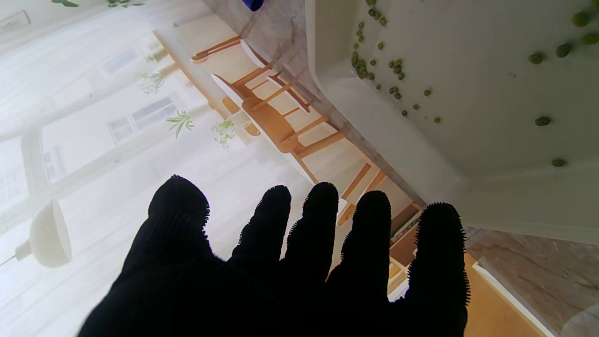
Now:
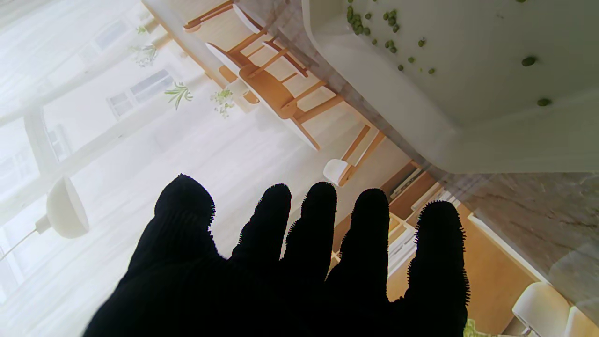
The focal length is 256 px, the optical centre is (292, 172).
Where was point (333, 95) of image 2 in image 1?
[334, 131]
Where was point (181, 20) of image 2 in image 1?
[189, 52]
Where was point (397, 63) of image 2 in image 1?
[401, 109]
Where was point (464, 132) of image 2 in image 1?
[471, 182]
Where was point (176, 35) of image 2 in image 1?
[183, 65]
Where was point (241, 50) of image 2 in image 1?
[246, 83]
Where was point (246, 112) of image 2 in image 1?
[246, 144]
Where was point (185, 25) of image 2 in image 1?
[193, 56]
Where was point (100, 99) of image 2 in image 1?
[101, 123]
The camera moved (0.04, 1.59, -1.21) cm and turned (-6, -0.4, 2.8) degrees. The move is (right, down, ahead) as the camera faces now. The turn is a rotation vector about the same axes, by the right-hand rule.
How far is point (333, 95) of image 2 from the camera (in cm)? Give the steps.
In image 1: (334, 131)
Lens distortion: small
Without the rotation = (334, 131) rotated by (6, 0.4, -2.8) degrees = (334, 101)
Parallax in y = 101 − 95 = 6 px, too small to triangulate
Estimated depth ≈ 54.3 cm
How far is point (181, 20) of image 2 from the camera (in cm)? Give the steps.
In image 1: (189, 52)
Lens distortion: small
Without the rotation = (189, 52) rotated by (6, 0.4, -2.8) degrees = (179, 23)
Parallax in y = 23 − 20 = 3 px, too small to triangulate
Estimated depth ≈ 67.1 cm
